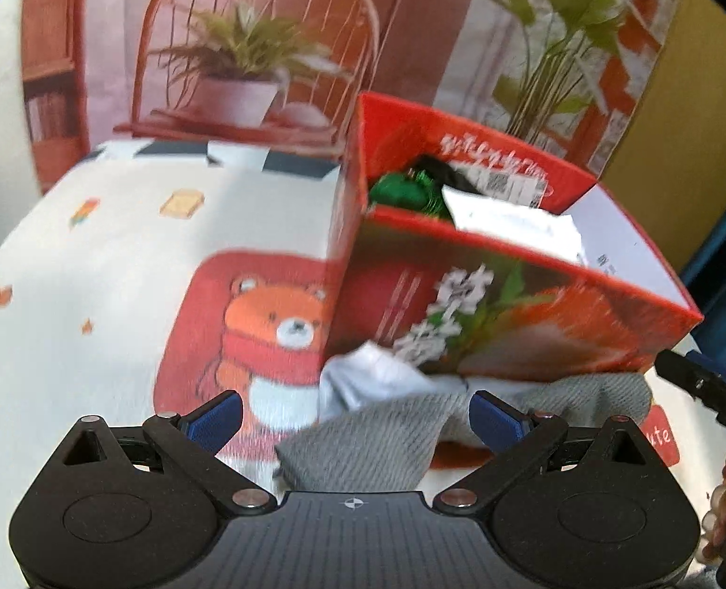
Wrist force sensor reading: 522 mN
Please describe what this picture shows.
A black gripper with blue pads is over a table with a bear design, where grey and white cloths lie beside an open box holding a few items.

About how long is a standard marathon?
A standard marathon is about 42.2 kilometres long.

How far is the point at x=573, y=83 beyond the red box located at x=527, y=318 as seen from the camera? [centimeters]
about 25.8 cm

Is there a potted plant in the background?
Yes, there is a potted plant in the background.

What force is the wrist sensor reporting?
522 mN

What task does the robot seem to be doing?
Handling grey cloths on a table

